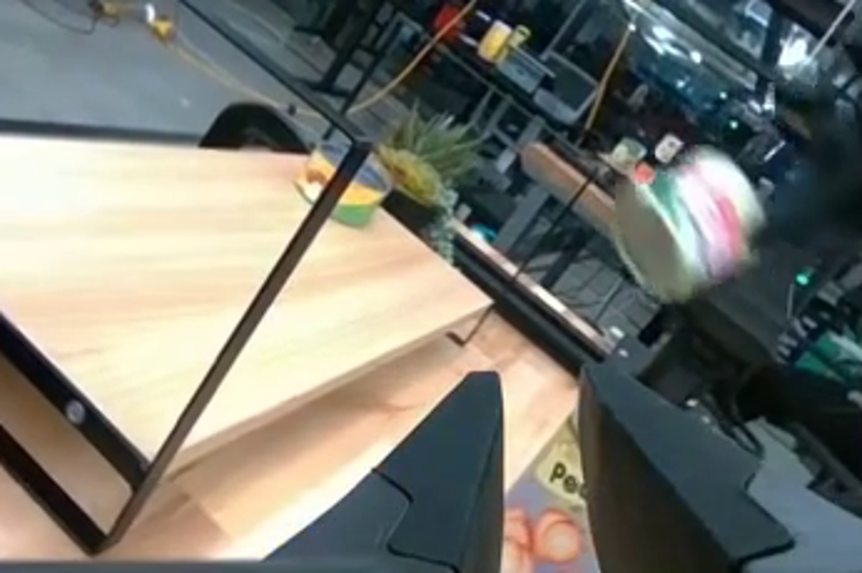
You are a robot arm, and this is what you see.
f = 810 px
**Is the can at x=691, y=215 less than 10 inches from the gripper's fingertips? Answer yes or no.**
no

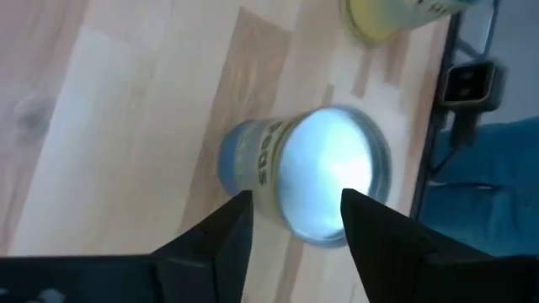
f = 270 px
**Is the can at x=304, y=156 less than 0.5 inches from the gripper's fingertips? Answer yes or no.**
no

